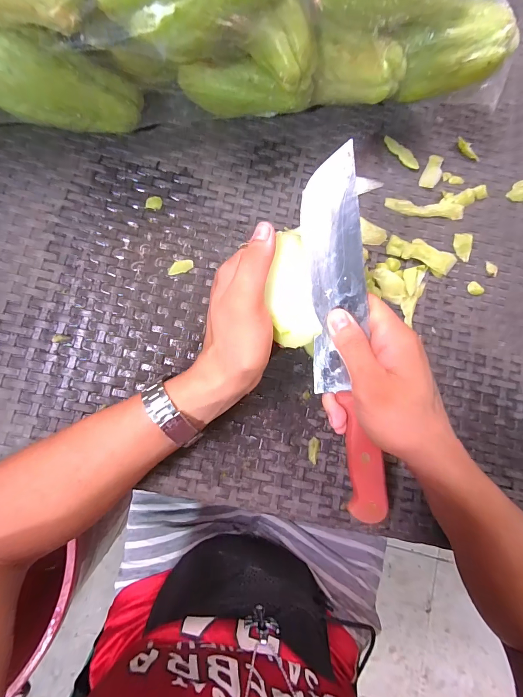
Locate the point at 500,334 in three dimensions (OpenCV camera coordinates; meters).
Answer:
(0.258, -0.015, 0.348)

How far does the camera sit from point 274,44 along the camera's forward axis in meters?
0.26

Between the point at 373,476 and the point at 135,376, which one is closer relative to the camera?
the point at 373,476

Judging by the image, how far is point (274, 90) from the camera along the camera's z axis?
312 mm

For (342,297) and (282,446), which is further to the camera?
(282,446)

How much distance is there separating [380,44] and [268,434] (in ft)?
1.17

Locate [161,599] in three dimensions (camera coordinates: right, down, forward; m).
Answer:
(-0.126, 0.319, 0.410)

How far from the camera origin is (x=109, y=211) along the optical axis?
342mm

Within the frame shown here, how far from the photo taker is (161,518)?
0.45 m

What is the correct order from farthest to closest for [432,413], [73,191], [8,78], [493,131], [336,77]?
[493,131], [73,191], [336,77], [8,78], [432,413]

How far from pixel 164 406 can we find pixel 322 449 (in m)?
0.16

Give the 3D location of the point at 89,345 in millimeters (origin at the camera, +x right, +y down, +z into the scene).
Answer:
(-168, -3, 317)

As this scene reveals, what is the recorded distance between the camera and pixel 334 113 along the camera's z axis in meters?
0.38

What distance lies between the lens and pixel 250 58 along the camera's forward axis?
290 mm

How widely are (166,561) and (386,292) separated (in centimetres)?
45.0

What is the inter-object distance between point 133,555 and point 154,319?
1.165ft

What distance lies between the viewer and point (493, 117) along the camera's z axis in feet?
1.28

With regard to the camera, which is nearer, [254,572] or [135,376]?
[135,376]

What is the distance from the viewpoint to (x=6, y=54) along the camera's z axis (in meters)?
0.24

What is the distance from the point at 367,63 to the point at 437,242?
0.610ft

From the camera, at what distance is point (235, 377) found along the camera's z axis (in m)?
0.24

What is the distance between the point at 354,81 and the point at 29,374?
41.1 cm

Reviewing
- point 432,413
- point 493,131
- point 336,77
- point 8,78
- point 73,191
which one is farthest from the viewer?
point 493,131
